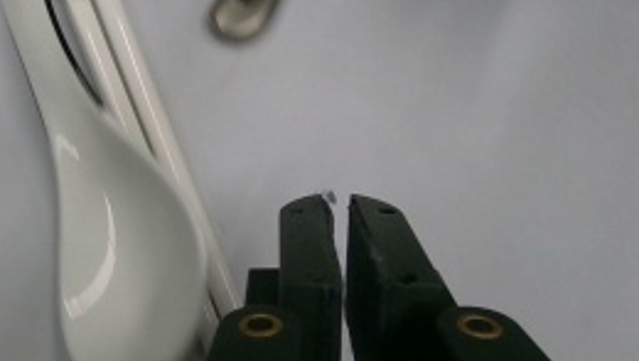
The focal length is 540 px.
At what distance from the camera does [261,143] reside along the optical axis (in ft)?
0.52

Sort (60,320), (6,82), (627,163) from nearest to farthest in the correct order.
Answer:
(60,320) < (6,82) < (627,163)

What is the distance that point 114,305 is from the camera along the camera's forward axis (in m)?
0.13

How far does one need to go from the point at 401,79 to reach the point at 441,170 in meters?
0.03

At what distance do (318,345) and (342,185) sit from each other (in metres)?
0.09

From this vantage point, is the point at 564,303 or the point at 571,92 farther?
the point at 571,92

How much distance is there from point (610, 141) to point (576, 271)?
0.164ft

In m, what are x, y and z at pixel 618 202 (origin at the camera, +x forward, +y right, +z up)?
(0.176, 0.096, -0.007)

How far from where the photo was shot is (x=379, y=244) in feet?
0.27

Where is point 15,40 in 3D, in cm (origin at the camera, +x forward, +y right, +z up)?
(15.4, -9.0, 4.1)

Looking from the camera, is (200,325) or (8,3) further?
(8,3)

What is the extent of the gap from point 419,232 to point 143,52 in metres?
0.10

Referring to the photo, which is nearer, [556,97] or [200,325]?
[200,325]

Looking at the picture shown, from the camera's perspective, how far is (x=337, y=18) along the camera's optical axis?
0.595ft

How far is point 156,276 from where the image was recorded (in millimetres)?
137

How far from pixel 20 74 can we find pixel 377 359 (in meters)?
0.13

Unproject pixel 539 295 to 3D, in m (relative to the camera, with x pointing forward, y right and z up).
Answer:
(0.158, 0.064, -0.034)

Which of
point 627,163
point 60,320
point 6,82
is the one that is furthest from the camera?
point 627,163

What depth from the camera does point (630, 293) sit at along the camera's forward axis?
16.5 centimetres

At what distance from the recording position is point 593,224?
0.17 metres

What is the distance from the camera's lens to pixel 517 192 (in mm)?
170

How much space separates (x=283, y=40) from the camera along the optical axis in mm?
174

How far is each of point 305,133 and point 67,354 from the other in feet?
0.29
